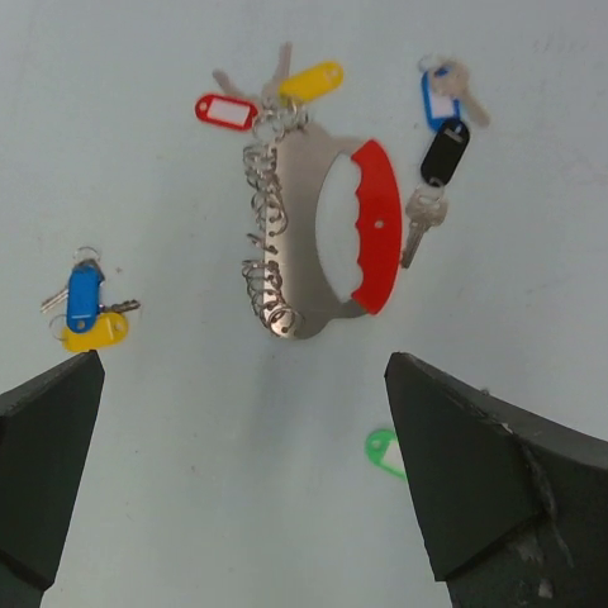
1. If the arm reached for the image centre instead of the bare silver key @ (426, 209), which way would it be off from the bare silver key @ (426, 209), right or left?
Left
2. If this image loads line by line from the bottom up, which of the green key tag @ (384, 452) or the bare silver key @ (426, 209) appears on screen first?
The green key tag
